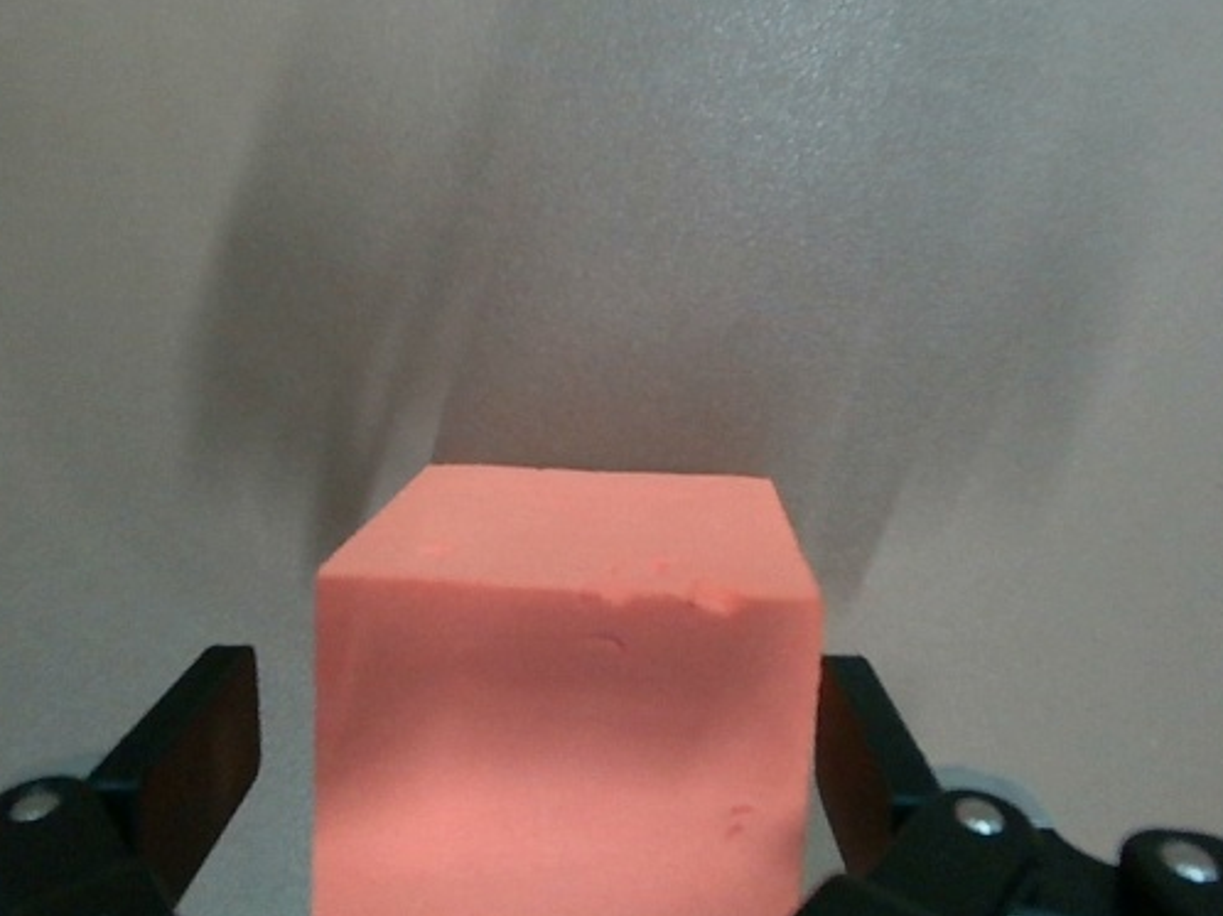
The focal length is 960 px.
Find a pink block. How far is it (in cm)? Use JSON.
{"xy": [568, 659], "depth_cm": 11.5}
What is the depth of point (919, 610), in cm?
17.3
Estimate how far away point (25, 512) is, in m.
0.178
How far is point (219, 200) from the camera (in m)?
0.170
